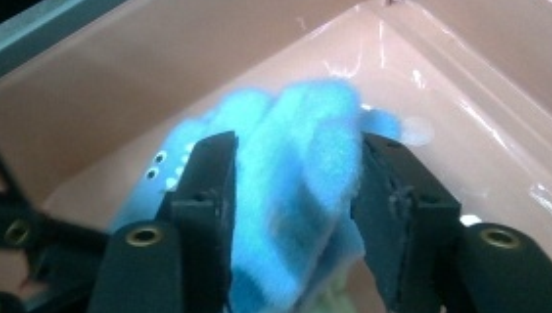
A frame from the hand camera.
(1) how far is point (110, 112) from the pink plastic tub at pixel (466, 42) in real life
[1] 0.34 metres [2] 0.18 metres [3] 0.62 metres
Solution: 2
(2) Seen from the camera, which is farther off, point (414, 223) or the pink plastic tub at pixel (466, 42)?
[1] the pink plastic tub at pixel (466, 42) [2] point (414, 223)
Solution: 1
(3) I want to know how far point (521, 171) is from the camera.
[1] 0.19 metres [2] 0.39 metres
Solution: 1
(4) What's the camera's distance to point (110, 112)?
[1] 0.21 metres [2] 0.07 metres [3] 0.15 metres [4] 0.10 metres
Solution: 1
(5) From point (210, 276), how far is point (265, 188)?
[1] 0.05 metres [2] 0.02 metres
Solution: 1
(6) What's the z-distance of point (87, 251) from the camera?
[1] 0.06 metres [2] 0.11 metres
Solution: 2
